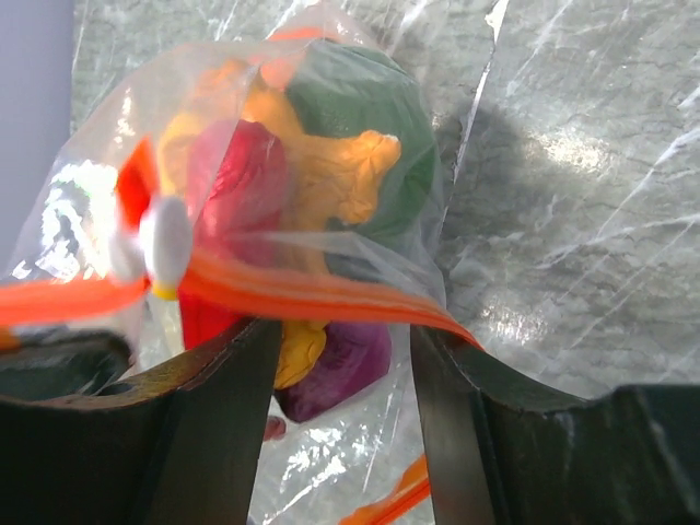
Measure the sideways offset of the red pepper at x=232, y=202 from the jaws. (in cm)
3.3 cm to the left.
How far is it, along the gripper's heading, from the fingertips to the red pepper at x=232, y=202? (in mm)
~14 mm.
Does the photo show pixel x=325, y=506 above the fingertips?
No.
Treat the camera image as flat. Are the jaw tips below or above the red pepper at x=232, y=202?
Below.
